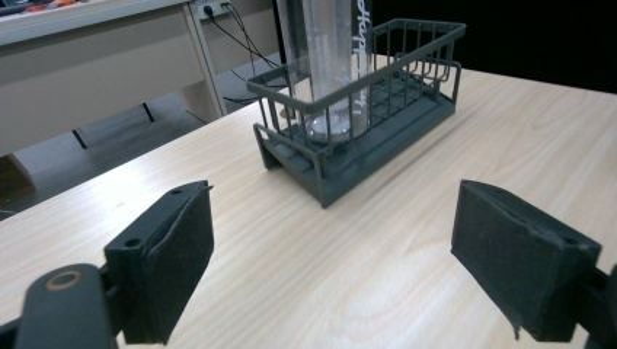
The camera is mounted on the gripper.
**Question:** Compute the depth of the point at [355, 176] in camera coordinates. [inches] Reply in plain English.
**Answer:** Measured from the camera, the point at [355, 176] is 11.9 inches away.

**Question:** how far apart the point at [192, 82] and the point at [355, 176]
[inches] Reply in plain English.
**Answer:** The estimated distance from the point at [355, 176] to the point at [192, 82] is 59.0 inches.

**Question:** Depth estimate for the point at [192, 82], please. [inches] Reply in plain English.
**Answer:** Relative to the camera, the point at [192, 82] sits at a depth of 62.3 inches.

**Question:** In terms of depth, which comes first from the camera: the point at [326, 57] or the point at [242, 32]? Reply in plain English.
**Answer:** Of the point at [326, 57] and the point at [242, 32], the shallower in depth is the point at [326, 57].

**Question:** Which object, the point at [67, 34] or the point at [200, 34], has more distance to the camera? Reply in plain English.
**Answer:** For the point at [67, 34] versus the point at [200, 34], the deeper object is the point at [200, 34].

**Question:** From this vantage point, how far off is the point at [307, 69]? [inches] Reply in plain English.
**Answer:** The point at [307, 69] sits 10.5 inches from the camera.

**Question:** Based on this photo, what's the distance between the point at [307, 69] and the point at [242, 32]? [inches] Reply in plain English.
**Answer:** The vector from the point at [307, 69] to the point at [242, 32] has a length of 60.6 inches.

